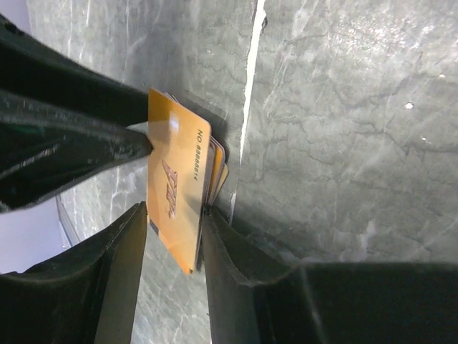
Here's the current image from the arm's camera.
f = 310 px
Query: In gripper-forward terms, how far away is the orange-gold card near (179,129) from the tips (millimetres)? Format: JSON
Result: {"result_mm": 26}
